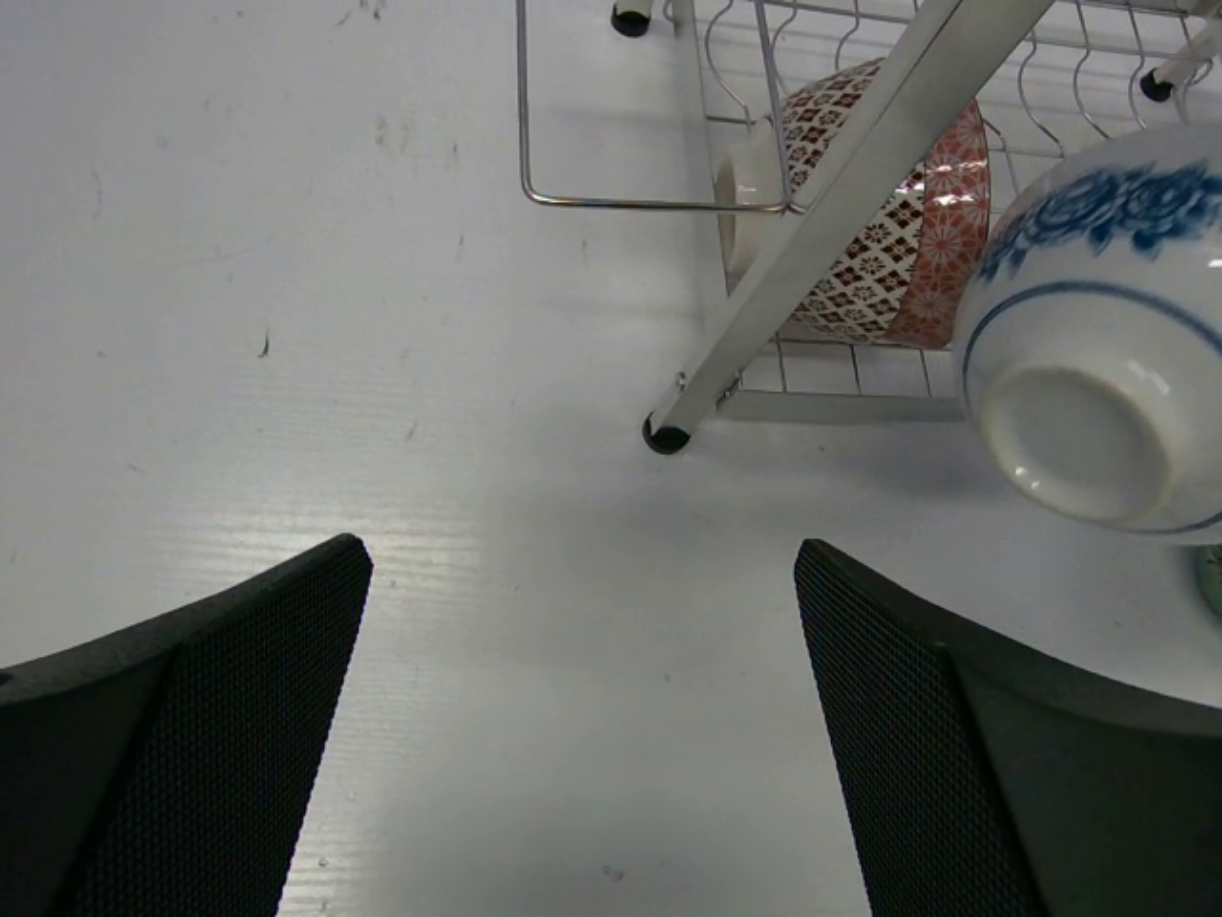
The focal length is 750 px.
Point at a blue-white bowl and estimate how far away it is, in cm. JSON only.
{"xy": [1089, 329], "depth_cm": 17.3}
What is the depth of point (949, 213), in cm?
27.0
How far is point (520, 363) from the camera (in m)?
0.368
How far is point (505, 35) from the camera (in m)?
0.423
